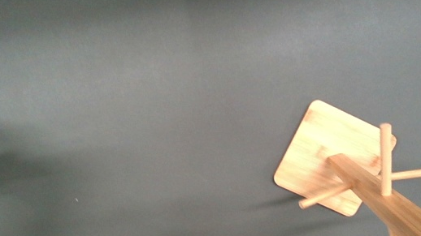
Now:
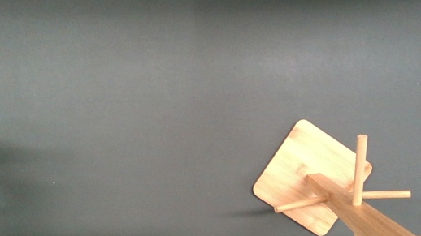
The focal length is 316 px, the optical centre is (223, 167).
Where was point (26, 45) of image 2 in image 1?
[22, 67]
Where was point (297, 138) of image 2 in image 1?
[312, 120]
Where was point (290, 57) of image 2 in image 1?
[294, 35]
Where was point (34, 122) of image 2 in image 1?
[45, 143]
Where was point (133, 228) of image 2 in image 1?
[160, 232]
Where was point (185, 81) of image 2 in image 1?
[188, 78]
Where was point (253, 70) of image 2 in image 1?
[257, 56]
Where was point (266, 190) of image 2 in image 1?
[288, 177]
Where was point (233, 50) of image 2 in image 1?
[233, 38]
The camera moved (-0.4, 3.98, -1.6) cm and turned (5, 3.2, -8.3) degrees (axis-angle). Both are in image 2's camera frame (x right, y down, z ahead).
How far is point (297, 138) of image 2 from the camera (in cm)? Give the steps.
In image 1: (312, 120)
Lens distortion: small
Corrected for the turn = (312, 120) rotated by (-5, -3.2, 8.3) degrees = (296, 160)
Parallax in y = 160 - 138 = 22 px
Pixels from centre = 160 - 167 = -7 px
Depth = (focal length * move down - pixels from centre * move ahead) / parallax = (316 * 3.98 - (-7) * (-1.6)) / 22 = (1257.68 - 11.2) / 22 = 1246.48 / 22 = 56.7 cm
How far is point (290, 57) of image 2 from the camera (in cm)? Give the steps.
In image 1: (294, 35)
Lens distortion: small
Corrected for the turn = (294, 35) rotated by (-5, -3.2, 8.3) degrees = (289, 77)
Parallax in y = 77 - 57 = 20 px
Pixels from centre = 77 - 167 = -90 px
Depth = (focal length * move down - pixels from centre * move ahead) / parallax = (316 * 3.98 - (-90) * (-1.6)) / 20 = (1257.68 - 144) / 20 = 1113.68 / 20 = 55.7 cm
